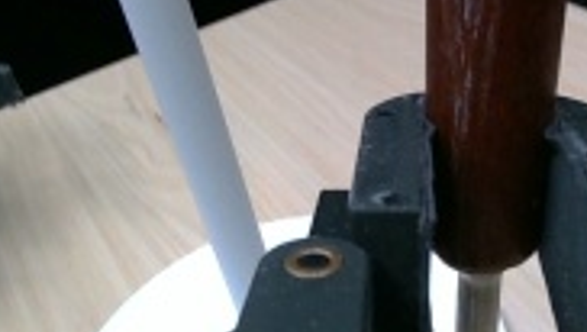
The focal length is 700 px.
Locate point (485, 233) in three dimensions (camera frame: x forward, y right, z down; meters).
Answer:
(0.092, 0.026, 0.009)

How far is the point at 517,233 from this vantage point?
92mm

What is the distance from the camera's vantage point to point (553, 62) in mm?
82

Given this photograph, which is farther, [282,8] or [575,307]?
[282,8]

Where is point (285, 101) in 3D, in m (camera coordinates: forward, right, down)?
(0.543, -0.005, -0.050)

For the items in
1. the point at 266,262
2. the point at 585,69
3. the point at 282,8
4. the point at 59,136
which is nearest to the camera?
the point at 266,262

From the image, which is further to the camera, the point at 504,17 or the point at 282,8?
the point at 282,8

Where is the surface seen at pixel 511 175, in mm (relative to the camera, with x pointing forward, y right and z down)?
(87, 28, 1)

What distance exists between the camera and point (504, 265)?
94 mm

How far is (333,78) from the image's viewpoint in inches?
21.74

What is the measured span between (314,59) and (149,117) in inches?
5.37

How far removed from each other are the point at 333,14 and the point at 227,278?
39.2 cm

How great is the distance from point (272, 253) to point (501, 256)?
1.44 inches

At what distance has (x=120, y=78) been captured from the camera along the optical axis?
620 mm

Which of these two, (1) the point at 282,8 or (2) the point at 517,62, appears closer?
(2) the point at 517,62

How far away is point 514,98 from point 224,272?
0.733 ft

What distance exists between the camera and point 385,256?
0.074m

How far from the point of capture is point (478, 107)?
0.272ft

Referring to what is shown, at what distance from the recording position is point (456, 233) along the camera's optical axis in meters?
0.094

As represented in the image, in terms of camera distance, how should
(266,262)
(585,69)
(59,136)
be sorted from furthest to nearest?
(59,136) > (585,69) > (266,262)

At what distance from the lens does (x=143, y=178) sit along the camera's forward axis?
50.3cm

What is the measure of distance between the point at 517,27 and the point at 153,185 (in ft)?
1.425

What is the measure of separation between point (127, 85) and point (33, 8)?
511 millimetres
